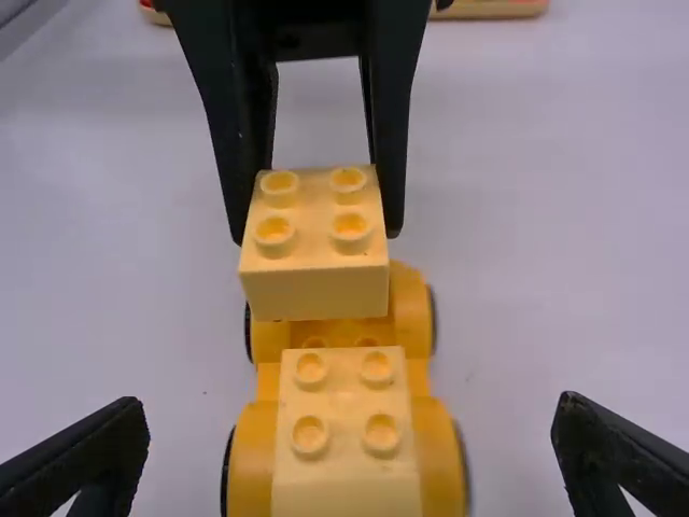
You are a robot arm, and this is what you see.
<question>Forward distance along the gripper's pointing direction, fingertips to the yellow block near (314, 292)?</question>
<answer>11 mm.</answer>
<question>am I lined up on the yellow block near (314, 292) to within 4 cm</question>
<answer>Yep.</answer>
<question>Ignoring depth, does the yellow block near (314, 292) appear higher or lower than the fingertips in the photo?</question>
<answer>Higher.</answer>
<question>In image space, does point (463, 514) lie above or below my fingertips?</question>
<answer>Below.</answer>
